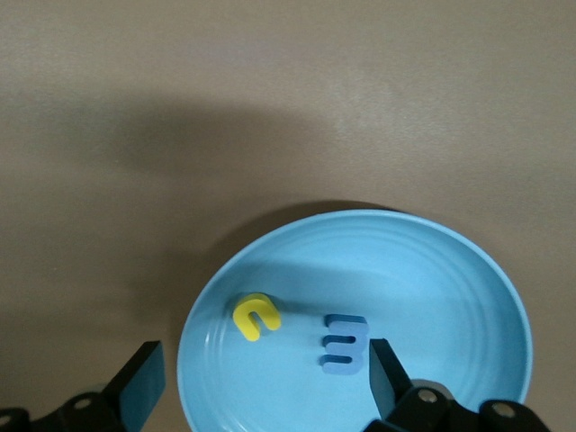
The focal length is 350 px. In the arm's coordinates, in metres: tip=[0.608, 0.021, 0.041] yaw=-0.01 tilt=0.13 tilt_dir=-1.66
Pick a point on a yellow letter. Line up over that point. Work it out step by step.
Yellow letter: pixel (256, 316)
Spot straight below the gripper: (270, 308)
Offset right in the picture ≈ -0.009 m
Offset up in the picture ≈ -0.008 m
Picture right, in the arm's axes = (cos(yaw), sin(yaw)) = (cos(-0.01), sin(-0.01)) = (1.000, -0.010)
Picture up, in the arm's axes = (-sin(yaw), cos(yaw)) = (0.010, 1.000)
Move = offset right * picture right + offset up * picture up = -0.009 * (1.000, -0.010) + (-0.008) * (0.010, 1.000) = (-0.009, -0.008) m
New position = tip + move = (0.608, 0.021) + (-0.009, -0.008) = (0.599, 0.013) m
Distance to move = sqrt((-0.009)^2 + (-0.008)^2) = 0.012 m
Lined up before the move (within 0.02 m)? 0.012 < 0.02, so yes
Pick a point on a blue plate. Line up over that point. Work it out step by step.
Blue plate: pixel (468, 270)
Spot straight below the gripper: (270, 308)
Offset right in the picture ≈ 0.109 m
Offset up in the picture ≈ 0.022 m
Picture right, in the arm's axes = (cos(yaw), sin(yaw)) = (cos(-0.01), sin(-0.01)) = (1.000, -0.010)
Picture up, in the arm's axes = (-sin(yaw), cos(yaw)) = (0.010, 1.000)
Move = offset right * picture right + offset up * picture up = 0.109 * (1.000, -0.010) + 0.022 * (0.010, 1.000) = (0.109, 0.021) m
New position = tip + move = (0.608, 0.021) + (0.109, 0.021) = (0.717, 0.042) m
Distance to move = sqrt(0.109^2 + 0.021^2) = 0.111 m
Lined up before the move (within 0.02 m)? 0.111 >= 0.02, so no
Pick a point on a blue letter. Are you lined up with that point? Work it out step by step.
Blue letter: pixel (346, 343)
Spot straight below the gripper: (270, 308)
Offset right in the picture ≈ 0.044 m
Offset up in the picture ≈ -0.025 m
Picture right, in the arm's axes = (cos(yaw), sin(yaw)) = (cos(-0.01), sin(-0.01)) = (1.000, -0.010)
Picture up, in the arm's axes = (-sin(yaw), cos(yaw)) = (0.010, 1.000)
Move = offset right * picture right + offset up * picture up = 0.044 * (1.000, -0.010) + (-0.025) * (0.010, 1.000) = (0.044, -0.025) m
New position = tip + move = (0.608, 0.021) + (0.044, -0.025) = (0.652, -0.004) m
Distance to move = sqrt(0.044^2 + (-0.025)^2) = 0.051 m
Lined up (within 0.02 m)? 0.051 >= 0.02, so no
